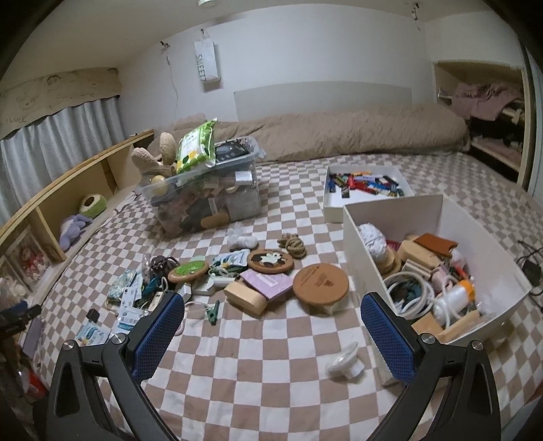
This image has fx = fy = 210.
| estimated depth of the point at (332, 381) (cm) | 22.8 |
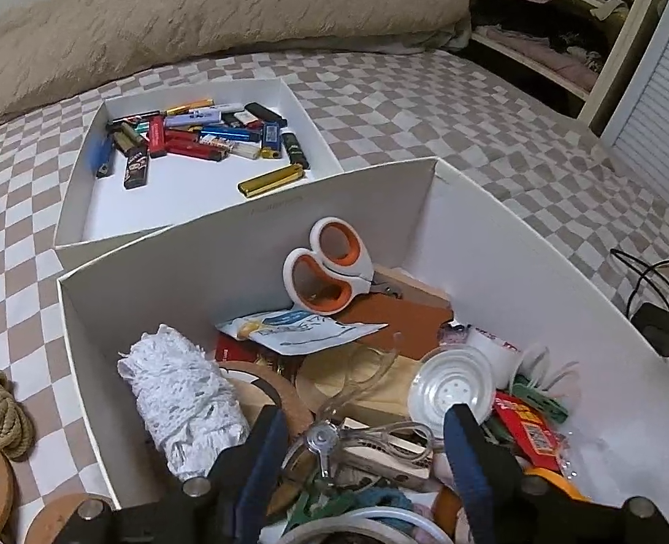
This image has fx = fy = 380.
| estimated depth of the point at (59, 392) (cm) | 21.4 |
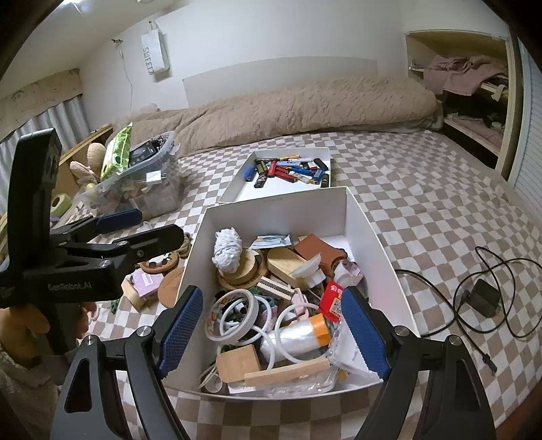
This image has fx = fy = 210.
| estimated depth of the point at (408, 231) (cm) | 39.0 |
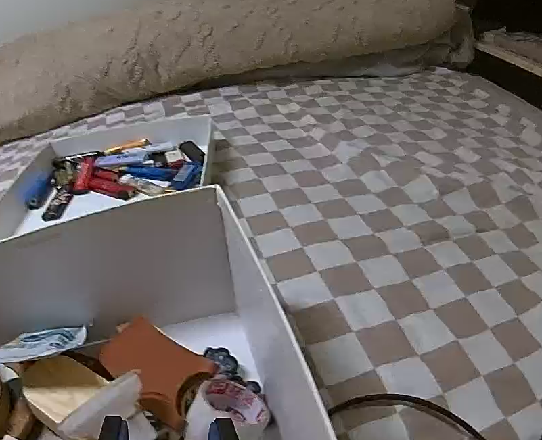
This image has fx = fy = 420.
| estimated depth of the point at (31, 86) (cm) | 77.1 |
